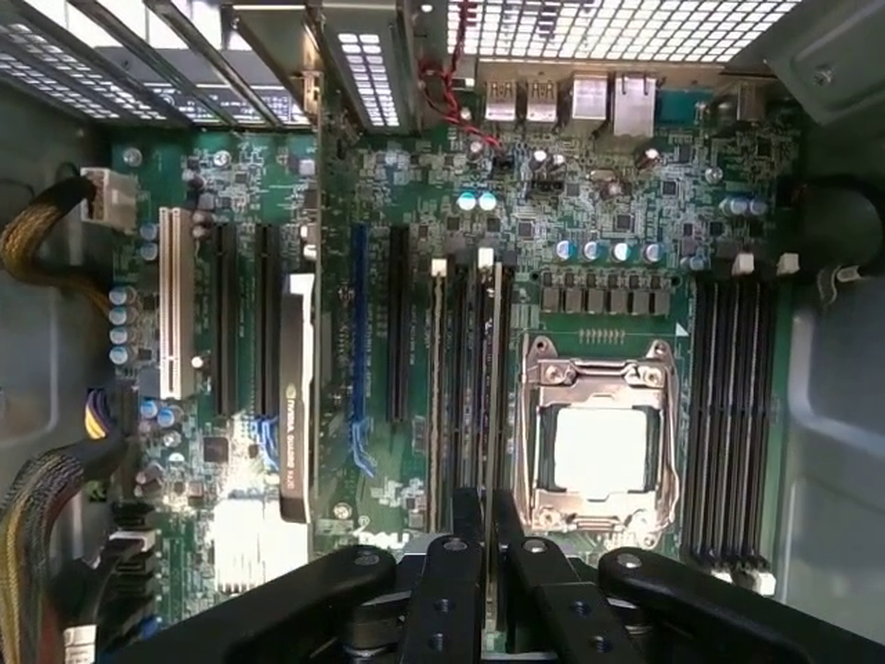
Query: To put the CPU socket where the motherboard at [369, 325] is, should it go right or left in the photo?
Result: Left.
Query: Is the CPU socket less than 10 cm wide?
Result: Yes.
